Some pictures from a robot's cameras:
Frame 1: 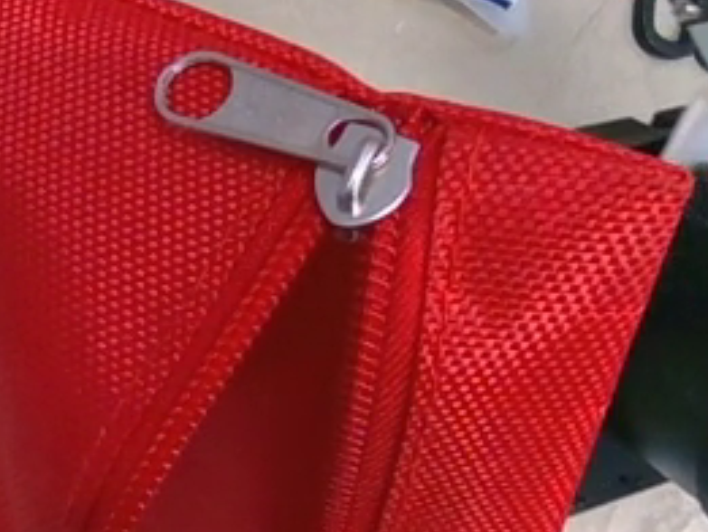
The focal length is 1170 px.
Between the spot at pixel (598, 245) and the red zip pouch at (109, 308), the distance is 0.048 meters.
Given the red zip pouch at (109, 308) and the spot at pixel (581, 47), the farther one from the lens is the spot at pixel (581, 47).
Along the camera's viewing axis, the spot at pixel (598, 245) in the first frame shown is 0.118 meters out.
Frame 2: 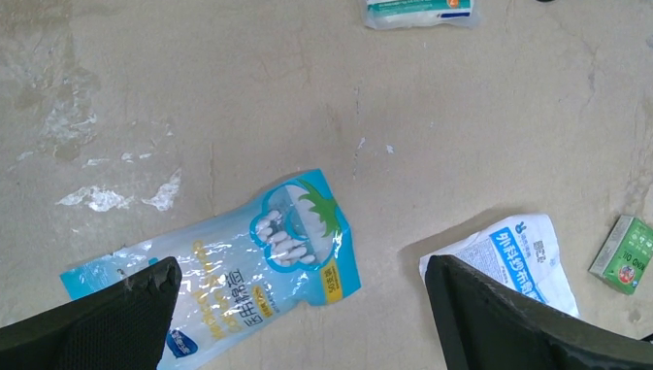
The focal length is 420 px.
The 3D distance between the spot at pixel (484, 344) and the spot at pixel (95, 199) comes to 0.241 meters.
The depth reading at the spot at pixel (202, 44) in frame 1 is 0.123 meters.
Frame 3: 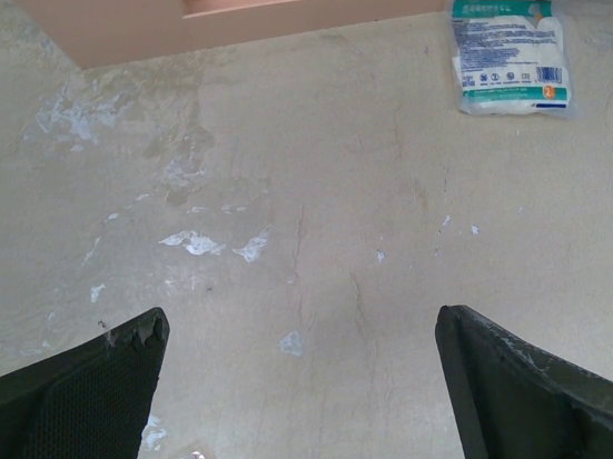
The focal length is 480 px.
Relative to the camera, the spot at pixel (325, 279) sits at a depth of 0.328 meters.
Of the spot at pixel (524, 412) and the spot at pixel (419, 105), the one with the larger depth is the spot at pixel (419, 105).
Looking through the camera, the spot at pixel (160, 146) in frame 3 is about 0.335 meters away.
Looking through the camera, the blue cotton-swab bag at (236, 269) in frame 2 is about 0.262 meters away.
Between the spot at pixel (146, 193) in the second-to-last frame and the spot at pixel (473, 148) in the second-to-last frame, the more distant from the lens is the spot at pixel (473, 148) in the second-to-last frame.
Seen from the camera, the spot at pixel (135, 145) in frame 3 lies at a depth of 0.334 meters.
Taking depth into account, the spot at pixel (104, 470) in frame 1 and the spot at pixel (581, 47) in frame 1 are 0.353 meters apart.
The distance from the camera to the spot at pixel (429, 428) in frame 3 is 0.319 meters.
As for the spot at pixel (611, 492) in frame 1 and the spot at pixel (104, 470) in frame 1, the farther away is the spot at pixel (611, 492) in frame 1.
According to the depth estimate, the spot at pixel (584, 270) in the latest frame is 0.335 meters from the camera.
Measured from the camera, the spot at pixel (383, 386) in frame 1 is 0.117 meters away.
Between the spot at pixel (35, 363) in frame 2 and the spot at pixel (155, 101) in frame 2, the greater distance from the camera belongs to the spot at pixel (155, 101) in frame 2.
